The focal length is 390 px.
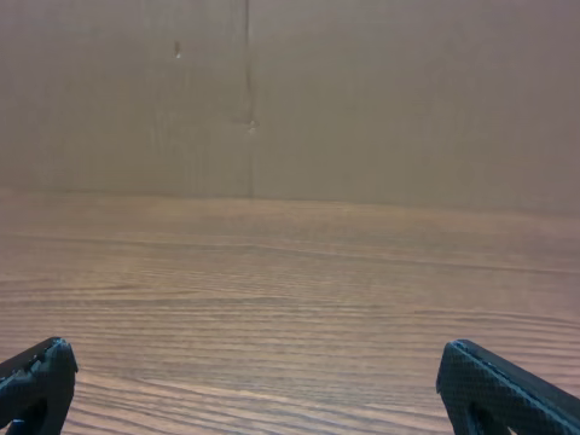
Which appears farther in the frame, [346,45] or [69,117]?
[69,117]

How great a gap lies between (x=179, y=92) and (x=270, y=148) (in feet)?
0.515

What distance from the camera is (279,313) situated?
1.272ft

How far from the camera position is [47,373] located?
0.080m

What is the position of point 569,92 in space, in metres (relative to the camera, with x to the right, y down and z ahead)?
(0.363, -0.163, 0.540)

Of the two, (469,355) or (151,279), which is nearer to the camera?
(469,355)

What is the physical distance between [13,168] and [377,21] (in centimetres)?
63.3

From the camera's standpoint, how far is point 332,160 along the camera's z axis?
59.9cm

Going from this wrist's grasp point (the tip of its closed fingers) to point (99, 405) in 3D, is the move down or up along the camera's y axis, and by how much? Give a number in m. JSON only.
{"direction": "down", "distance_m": 0.108}

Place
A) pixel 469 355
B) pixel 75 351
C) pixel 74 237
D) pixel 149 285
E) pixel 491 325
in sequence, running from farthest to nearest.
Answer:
1. pixel 74 237
2. pixel 149 285
3. pixel 491 325
4. pixel 75 351
5. pixel 469 355

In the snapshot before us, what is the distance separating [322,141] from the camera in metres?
0.587

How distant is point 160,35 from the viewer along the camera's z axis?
1.741 ft

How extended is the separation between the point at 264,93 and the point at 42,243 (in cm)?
36.8

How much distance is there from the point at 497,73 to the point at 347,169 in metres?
0.229

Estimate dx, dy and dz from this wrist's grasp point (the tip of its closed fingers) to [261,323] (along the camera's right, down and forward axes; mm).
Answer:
(-19, 67, 280)

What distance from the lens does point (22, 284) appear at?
414mm

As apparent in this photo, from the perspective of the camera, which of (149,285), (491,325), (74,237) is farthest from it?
(74,237)

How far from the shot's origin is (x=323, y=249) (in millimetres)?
497

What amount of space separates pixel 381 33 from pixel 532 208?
34.2cm

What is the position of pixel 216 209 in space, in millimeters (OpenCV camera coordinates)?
(-114, -12, 599)

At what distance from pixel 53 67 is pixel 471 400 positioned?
67.0cm

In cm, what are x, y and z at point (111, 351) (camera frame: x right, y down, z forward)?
(-15.8, 11.8, 33.4)

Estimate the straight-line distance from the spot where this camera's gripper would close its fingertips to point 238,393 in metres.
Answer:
0.233

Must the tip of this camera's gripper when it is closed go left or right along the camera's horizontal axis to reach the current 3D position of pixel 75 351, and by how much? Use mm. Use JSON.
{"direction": "left", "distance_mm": 182}

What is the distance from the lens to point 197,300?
1.315 ft

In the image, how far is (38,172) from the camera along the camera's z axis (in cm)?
64.2
